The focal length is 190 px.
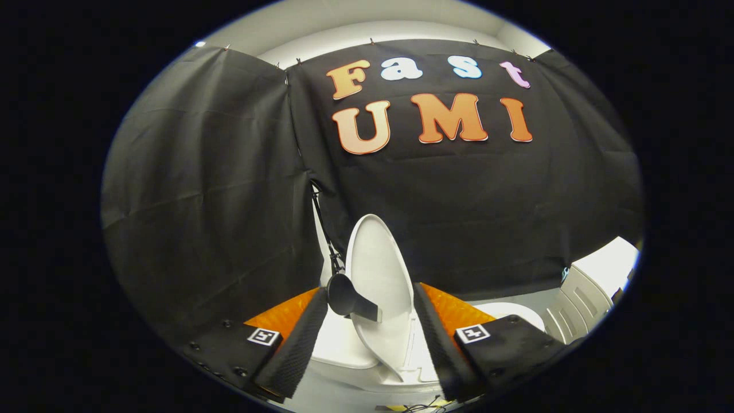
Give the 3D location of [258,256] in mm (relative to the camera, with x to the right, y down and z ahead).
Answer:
(-597, 254, 840)

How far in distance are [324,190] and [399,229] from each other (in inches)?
24.40

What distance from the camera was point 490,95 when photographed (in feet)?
2.417

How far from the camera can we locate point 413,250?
1.226 m

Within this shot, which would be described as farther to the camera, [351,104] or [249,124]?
[351,104]

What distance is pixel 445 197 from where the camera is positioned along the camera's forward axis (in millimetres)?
1027

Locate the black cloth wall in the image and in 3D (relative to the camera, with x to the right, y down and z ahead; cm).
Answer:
(218,190), at (-69.8, -12.5, 63.3)

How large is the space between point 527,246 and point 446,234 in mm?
619

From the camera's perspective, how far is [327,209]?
1.376 metres

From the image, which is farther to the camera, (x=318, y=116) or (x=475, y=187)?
(x=318, y=116)

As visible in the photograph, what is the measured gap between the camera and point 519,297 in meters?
0.972

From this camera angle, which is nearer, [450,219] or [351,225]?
[450,219]

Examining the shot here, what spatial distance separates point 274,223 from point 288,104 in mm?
973

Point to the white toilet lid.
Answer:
(382,269)

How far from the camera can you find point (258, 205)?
0.870 metres

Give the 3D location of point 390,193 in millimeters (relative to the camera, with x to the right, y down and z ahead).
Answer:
(110, -148, 1141)

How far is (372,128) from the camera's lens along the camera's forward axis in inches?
39.98

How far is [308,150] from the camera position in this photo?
3.858ft

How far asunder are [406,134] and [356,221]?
2.501ft
